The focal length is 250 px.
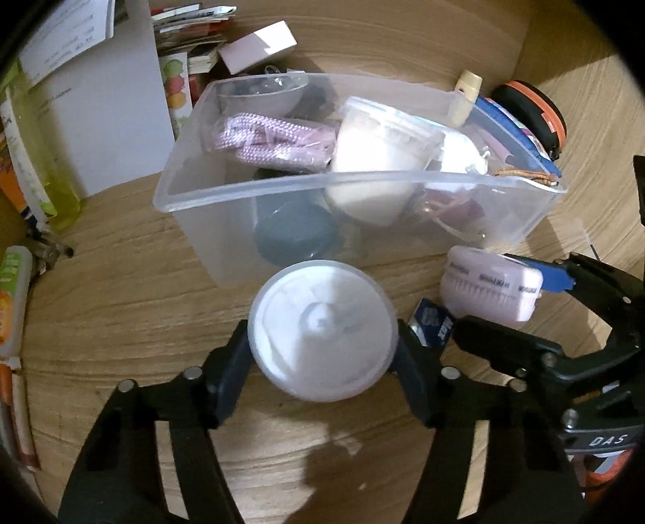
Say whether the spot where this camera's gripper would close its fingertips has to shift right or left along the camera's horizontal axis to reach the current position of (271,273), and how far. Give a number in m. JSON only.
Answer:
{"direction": "left", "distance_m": 0.029}

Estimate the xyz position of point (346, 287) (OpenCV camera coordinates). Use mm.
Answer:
(11, 12, 111)

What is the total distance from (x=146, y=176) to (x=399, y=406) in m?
0.276

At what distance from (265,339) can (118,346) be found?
0.103 metres

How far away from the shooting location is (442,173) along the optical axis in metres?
0.095

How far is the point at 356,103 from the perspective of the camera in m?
0.112

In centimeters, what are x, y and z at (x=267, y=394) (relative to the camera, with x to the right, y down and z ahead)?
(-2.7, 6.6, 10.7)

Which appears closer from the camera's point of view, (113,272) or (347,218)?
(347,218)

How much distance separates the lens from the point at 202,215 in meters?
0.083

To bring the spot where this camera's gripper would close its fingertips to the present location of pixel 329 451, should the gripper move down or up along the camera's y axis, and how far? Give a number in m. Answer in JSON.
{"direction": "down", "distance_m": 0.057}

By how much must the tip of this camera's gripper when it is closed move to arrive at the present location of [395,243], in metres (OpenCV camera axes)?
(0.042, -0.045, 0.007)

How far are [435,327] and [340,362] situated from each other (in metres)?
0.066

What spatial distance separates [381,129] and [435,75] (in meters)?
0.331

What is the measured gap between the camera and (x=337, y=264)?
117 mm

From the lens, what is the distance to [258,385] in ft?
0.358

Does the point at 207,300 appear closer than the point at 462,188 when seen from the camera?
No

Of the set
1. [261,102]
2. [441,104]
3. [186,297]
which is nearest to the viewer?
[186,297]

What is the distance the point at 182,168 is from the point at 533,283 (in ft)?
0.563

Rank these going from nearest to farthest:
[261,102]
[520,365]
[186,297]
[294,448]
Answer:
[520,365] < [294,448] < [186,297] < [261,102]

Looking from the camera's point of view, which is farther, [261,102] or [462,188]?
[261,102]

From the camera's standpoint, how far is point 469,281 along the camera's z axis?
0.105 m

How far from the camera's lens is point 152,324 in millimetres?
117

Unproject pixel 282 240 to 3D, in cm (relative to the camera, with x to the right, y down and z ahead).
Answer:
(-1.8, -0.9, 11.0)

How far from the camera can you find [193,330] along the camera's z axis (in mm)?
120

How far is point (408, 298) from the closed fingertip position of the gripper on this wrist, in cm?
5.6

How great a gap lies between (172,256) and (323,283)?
0.107 metres

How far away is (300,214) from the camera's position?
97 millimetres
